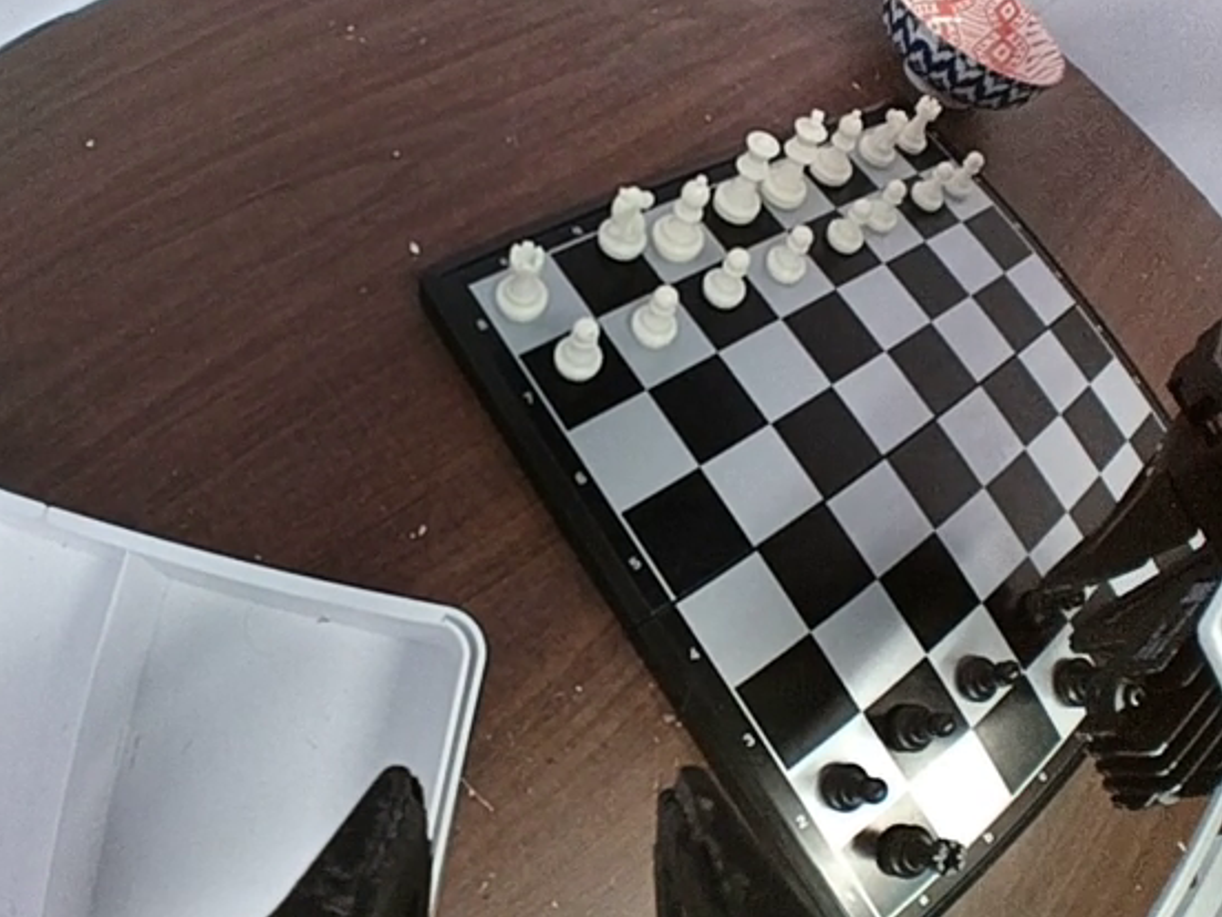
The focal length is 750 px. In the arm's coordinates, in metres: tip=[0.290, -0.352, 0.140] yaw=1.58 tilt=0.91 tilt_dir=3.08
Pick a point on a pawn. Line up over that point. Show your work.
Pawn: at (656, 317)
Spot straight below the gripper: (501, 787)
Offset right in the image ≈ 0.047 m
Offset up in the image ≈ 0.148 m
Image right, in the arm's axes = (cos(yaw), sin(yaw)) = (cos(1.58), sin(1.58)) = (-0.009, 1.000)
Image up, in the arm's axes = (-sin(yaw), cos(yaw)) = (-1.000, -0.009)
Move = offset right × image right + offset up × image up = 0.047 × (-0.009, 1.000) + 0.148 × (-1.000, -0.009) = (-0.148, 0.046) m
Target = tip + move = (0.290, -0.352) + (-0.148, 0.046) = (0.142, -0.306) m
Distance to move = √((-0.148)² + 0.046²) = 0.155 m
Lined up before the move (within 0.02 m)? 0.155 ≥ 0.02, so no
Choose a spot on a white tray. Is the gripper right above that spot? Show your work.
White tray: at (85, 720)
Spot straight below the gripper: (501, 787)
Offset right in the image ≈ -0.119 m
Offset up in the image ≈ 0.006 m
Image right, in the arm's axes = (cos(yaw), sin(yaw)) = (cos(1.58), sin(1.58)) = (-0.009, 1.000)
Image up, in the arm's axes = (-sin(yaw), cos(yaw)) = (-1.000, -0.009)
Move = offset right × image right + offset up × image up = -0.119 × (-0.009, 1.000) + 0.006 × (-1.000, -0.009) = (-0.005, -0.119) m
Target = tip + move = (0.290, -0.352) + (-0.005, -0.119) = (0.285, -0.471) m
Distance to move = √((-0.005)² + (-0.119)²) = 0.119 m
Lined up (within 0.02 m)? 0.119 ≥ 0.02, so no
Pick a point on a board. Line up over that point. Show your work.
Board: at (817, 495)
Spot straight below the gripper: (501, 787)
Offset right in the image ≈ 0.103 m
Offset up in the image ≈ 0.091 m
Image right, in the arm's axes = (cos(yaw), sin(yaw)) = (cos(1.58), sin(1.58)) = (-0.009, 1.000)
Image up, in the arm's axes = (-sin(yaw), cos(yaw)) = (-1.000, -0.009)
Move = offset right × image right + offset up × image up = 0.103 × (-0.009, 1.000) + 0.091 × (-1.000, -0.009) = (-0.092, 0.102) m
Target = tip + move = (0.290, -0.352) + (-0.092, 0.102) = (0.198, -0.250) m
Distance to move = √((-0.092)² + 0.102²) = 0.137 m
Lined up before the move (within 0.02 m)? 0.137 ≥ 0.02, so no
